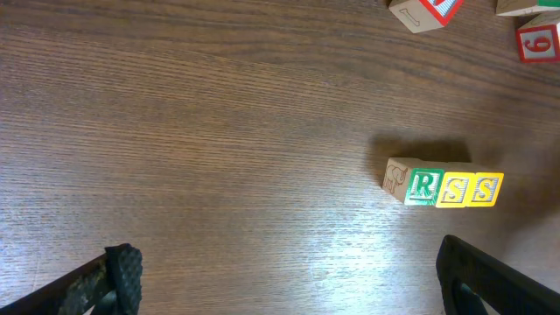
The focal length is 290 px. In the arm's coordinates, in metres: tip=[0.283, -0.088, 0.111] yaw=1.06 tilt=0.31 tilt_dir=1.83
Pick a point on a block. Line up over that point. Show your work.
Block: at (537, 33)
Where the gripper would land: (241, 164)
Gap right in the picture ≈ 0.236 m
Gap up in the picture ≈ 0.101 m
Picture right, in the arm's axes = (cos(yaw), sin(yaw)) = (cos(1.06), sin(1.06)) = (0.489, 0.872)
Picture up, in the arm's axes = (-sin(yaw), cos(yaw)) = (-0.872, 0.489)
Move = gap right × picture right + gap up × picture up = 0.236 × (0.489, 0.872) + 0.101 × (-0.872, 0.489) = (0.027, 0.255) m
Target = tip + move = (0.283, -0.088) + (0.027, 0.255) = (0.310, 0.167) m
Distance to move = √(0.027² + 0.255²) = 0.256 m
Lined up already (within 0.02 m)? 0.256 ≥ 0.02, so no
